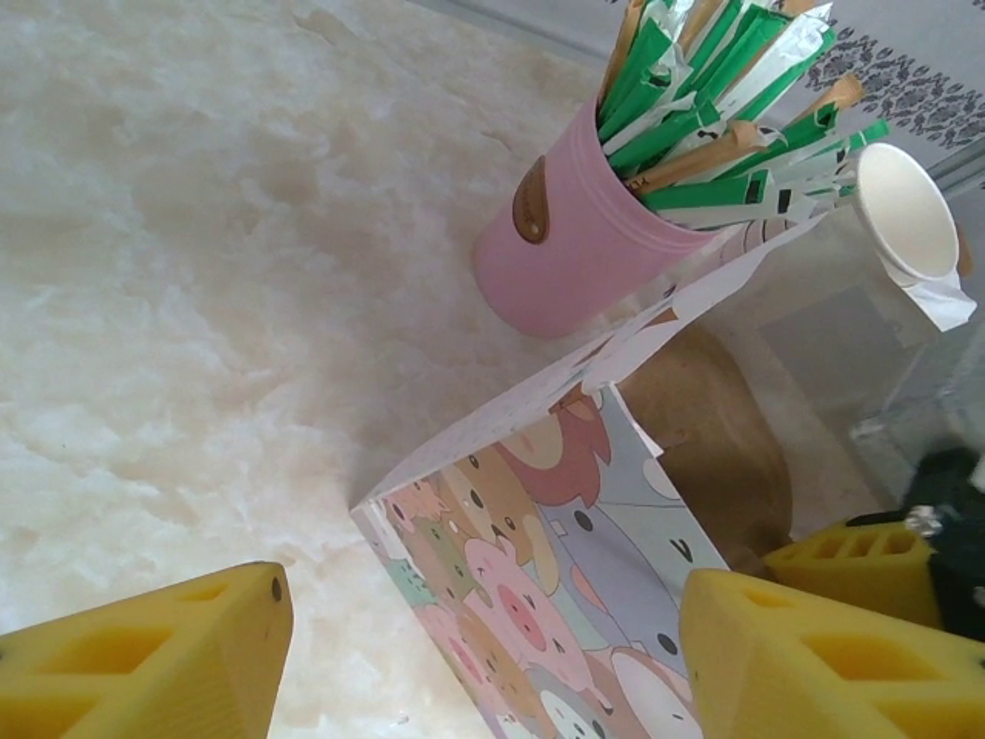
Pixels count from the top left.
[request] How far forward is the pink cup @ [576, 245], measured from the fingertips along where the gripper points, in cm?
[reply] 27.8 cm
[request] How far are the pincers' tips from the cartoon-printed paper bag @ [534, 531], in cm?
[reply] 8.7 cm
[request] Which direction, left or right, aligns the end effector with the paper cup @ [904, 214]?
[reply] right
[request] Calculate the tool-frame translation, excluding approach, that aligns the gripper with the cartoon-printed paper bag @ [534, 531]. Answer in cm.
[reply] right: 1.4 cm, down: 4.8 cm
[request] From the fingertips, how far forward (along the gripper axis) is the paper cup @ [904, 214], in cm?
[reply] 29.4 cm
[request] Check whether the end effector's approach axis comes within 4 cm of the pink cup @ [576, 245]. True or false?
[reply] false
